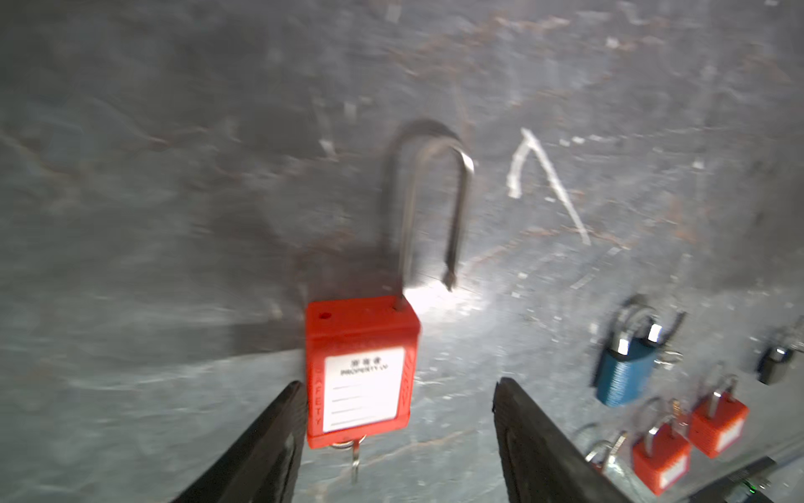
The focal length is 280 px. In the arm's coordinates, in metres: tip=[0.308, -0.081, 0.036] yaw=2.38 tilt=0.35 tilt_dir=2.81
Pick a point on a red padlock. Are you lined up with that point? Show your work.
Red padlock: at (718, 418)
Going straight down, the gripper lands at: (392, 383)
Gap right in the image ≈ 0.308 m
Gap up in the image ≈ -0.145 m
Image right, in the arm's axes = (cos(yaw), sin(yaw)) = (cos(2.38), sin(2.38)) = (-0.724, 0.690)
Image up, in the arm's axes = (-sin(yaw), cos(yaw)) = (-0.690, -0.724)
Move = gap right × image right + gap up × image up = 0.308 × (-0.724, 0.690) + (-0.145) × (-0.690, -0.724) = (-0.123, 0.318) m
New position = tip + move = (0.308, -0.081) + (-0.123, 0.318) = (0.185, 0.237) m
Length of the move = √((-0.123)² + 0.318²) = 0.341 m
Lined up (within 0.02 m)? 0.341 ≥ 0.02, so no
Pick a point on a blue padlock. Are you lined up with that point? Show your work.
Blue padlock: at (629, 357)
Going straight down, the gripper lands at: (392, 383)
Gap right in the image ≈ 0.155 m
Gap up in the image ≈ -0.040 m, ignoring height (the point only appears above the landing spot because of the viewpoint)
Image right, in the arm's axes = (cos(yaw), sin(yaw)) = (cos(2.38), sin(2.38)) = (-0.724, 0.690)
Image up, in the arm's axes = (-sin(yaw), cos(yaw)) = (-0.690, -0.724)
Move = gap right × image right + gap up × image up = 0.155 × (-0.724, 0.690) + (-0.040) × (-0.690, -0.724) = (-0.085, 0.136) m
New position = tip + move = (0.308, -0.081) + (-0.085, 0.136) = (0.223, 0.055) m
Length of the move = √((-0.085)² + 0.136²) = 0.160 m
Lined up (within 0.02 m)? 0.160 ≥ 0.02, so no
